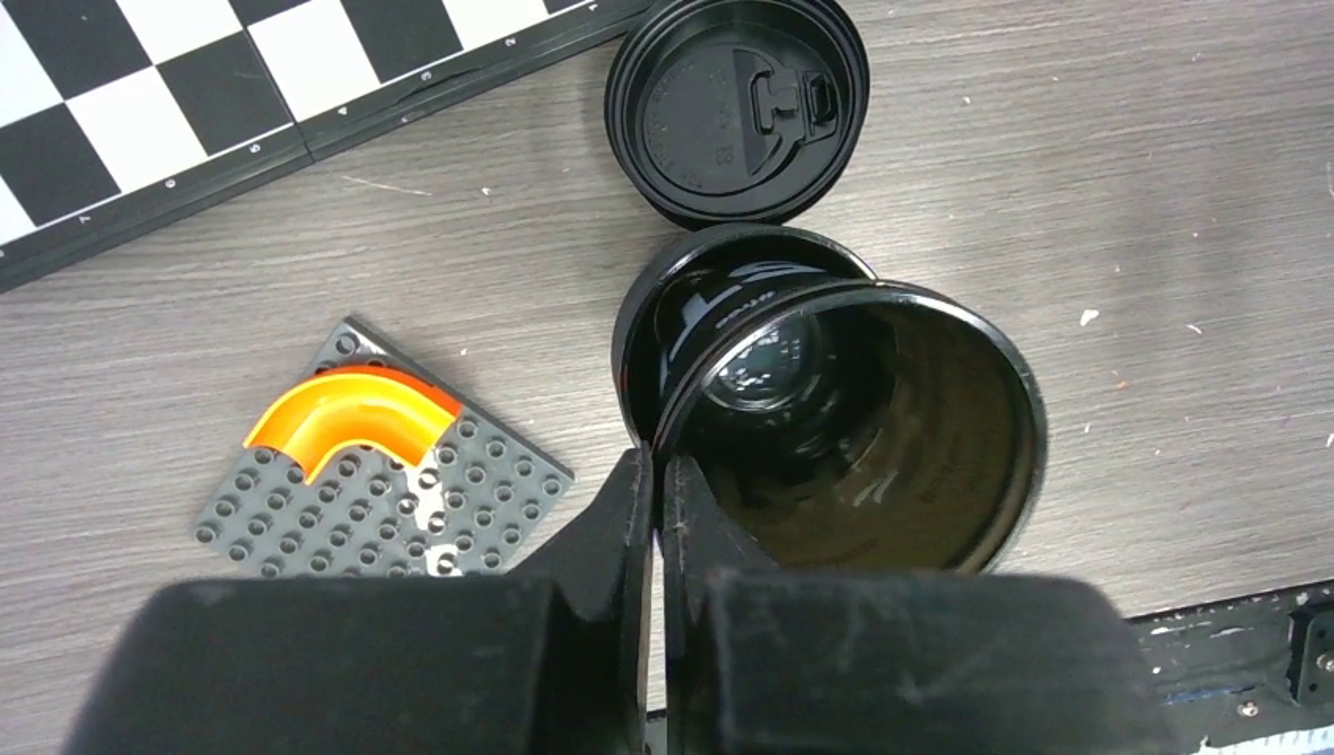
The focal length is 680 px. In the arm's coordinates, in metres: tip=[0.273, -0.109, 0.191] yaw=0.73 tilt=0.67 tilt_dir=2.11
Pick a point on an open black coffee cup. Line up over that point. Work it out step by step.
Open black coffee cup: pixel (881, 456)
Going straight down, the gripper lands at: (605, 338)
Gap right in the picture ≈ 0.061 m
Gap up in the picture ≈ -0.007 m
Picture right, in the arm's axes = (cos(yaw), sin(yaw)) = (cos(0.73), sin(0.73)) = (0.745, 0.667)
Picture up, in the arm's axes = (-sin(yaw), cos(yaw)) = (-0.667, 0.745)
Move = gap right × picture right + gap up × picture up = 0.061 × (0.745, 0.667) + (-0.007) × (-0.667, 0.745) = (0.050, 0.035) m
New position = tip + move = (0.273, -0.109) + (0.050, 0.035) = (0.323, -0.074) m
Length of the move = √(0.050² + 0.035²) = 0.061 m
Lined up to begin with (within 0.02 m)? 0.061 ≥ 0.02, so no
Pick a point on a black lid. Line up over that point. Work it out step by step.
Black lid: pixel (737, 107)
Going straight down, the gripper lands at: (605, 338)
Gap right in the picture ≈ 0.046 m
Gap up in the picture ≈ 0.093 m
Picture right, in the arm's axes = (cos(yaw), sin(yaw)) = (cos(0.73), sin(0.73)) = (0.745, 0.667)
Picture up, in the arm's axes = (-sin(yaw), cos(yaw)) = (-0.667, 0.745)
Move = gap right × picture right + gap up × picture up = 0.046 × (0.745, 0.667) + 0.093 × (-0.667, 0.745) = (-0.028, 0.100) m
New position = tip + move = (0.273, -0.109) + (-0.028, 0.100) = (0.245, -0.009) m
Length of the move = √((-0.028)² + 0.100²) = 0.104 m
Lined up to begin with (within 0.02 m)? 0.104 ≥ 0.02, so no
